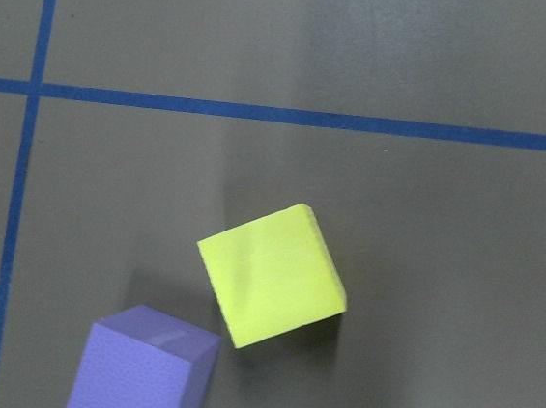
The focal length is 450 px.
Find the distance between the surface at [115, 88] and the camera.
30.5 cm.
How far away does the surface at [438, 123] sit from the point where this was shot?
26.4 cm.
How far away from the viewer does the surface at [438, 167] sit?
26.3 cm.
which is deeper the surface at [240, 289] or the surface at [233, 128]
The surface at [233, 128].
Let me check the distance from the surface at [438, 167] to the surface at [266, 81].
11.9 cm.
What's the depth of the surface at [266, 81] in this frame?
28.5 cm.
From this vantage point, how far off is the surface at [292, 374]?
27.5 cm.
